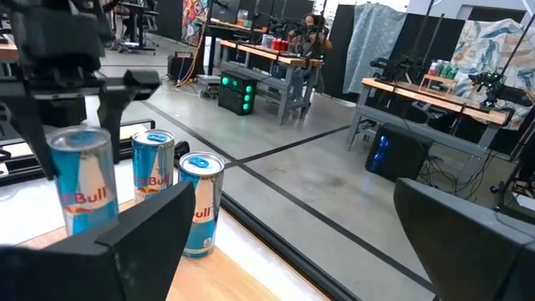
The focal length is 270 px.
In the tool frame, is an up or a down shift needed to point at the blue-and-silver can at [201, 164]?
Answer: down
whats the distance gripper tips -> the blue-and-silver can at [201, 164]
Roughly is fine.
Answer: 229mm
